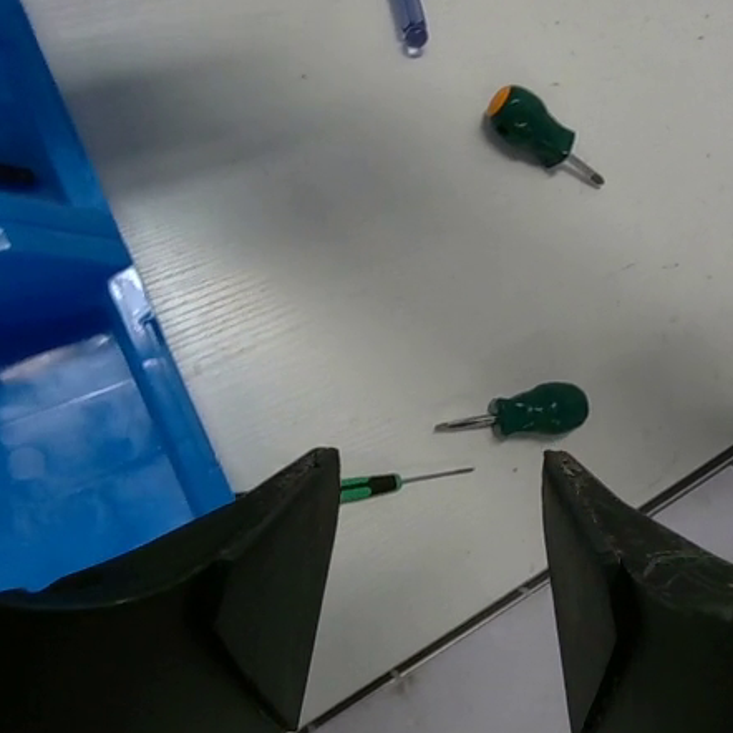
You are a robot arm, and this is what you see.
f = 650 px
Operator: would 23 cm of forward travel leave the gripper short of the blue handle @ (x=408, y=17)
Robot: Yes
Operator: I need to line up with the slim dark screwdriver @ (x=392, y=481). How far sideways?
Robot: Left 3.7 cm
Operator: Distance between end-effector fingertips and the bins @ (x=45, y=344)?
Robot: Approximately 27.1 cm
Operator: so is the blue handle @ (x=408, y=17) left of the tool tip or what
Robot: Yes
